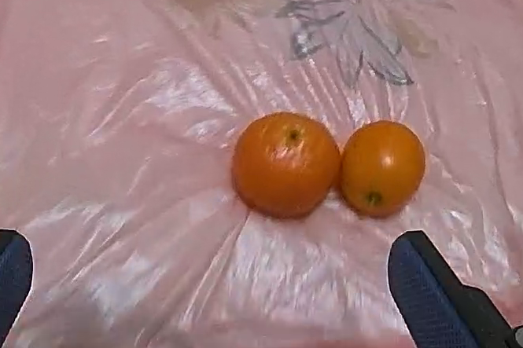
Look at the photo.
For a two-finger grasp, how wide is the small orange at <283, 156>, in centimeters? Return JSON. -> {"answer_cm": 4.4}
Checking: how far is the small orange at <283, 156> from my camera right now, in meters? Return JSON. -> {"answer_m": 0.190}
